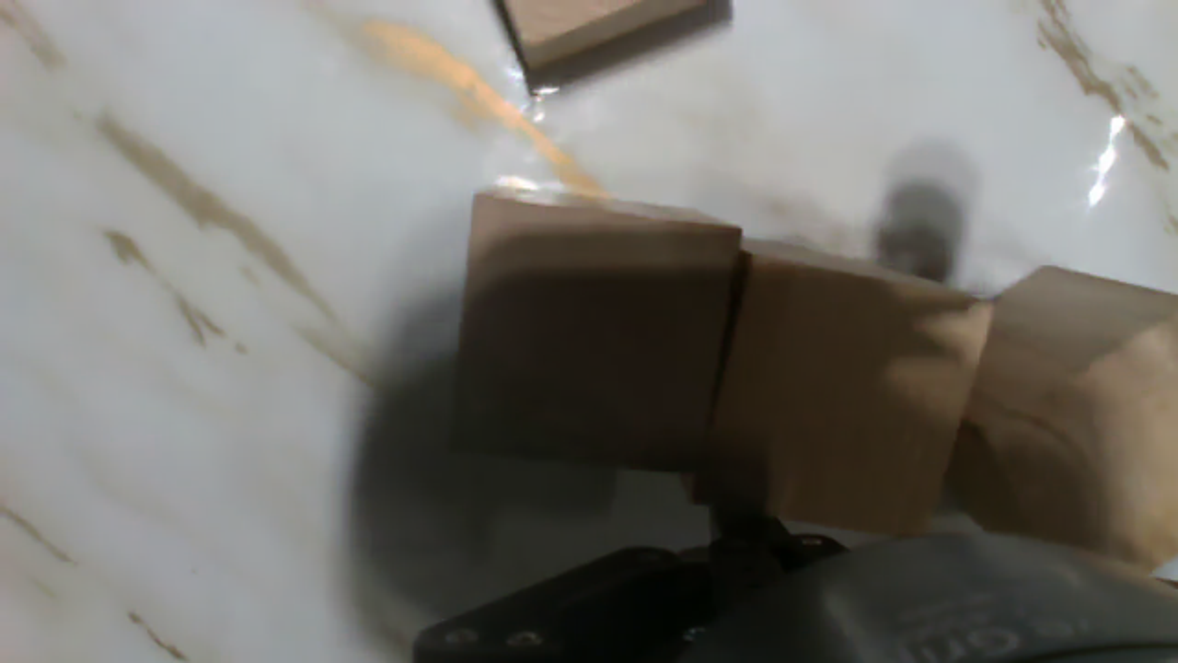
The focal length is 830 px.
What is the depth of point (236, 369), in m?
0.238
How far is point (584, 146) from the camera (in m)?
0.232
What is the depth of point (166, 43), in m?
0.218
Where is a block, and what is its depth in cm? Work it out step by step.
Location: (599, 275)
Opposite edges: (582, 460), (608, 202)
Size in pixels = √((608 - 582)² + (460 - 202)²) = 259 px
Physical size ≈ 5.8 cm
Distance from the camera = focal length · physical size / size in pixels = 830 · 5.8 / 259 = 18.6 cm
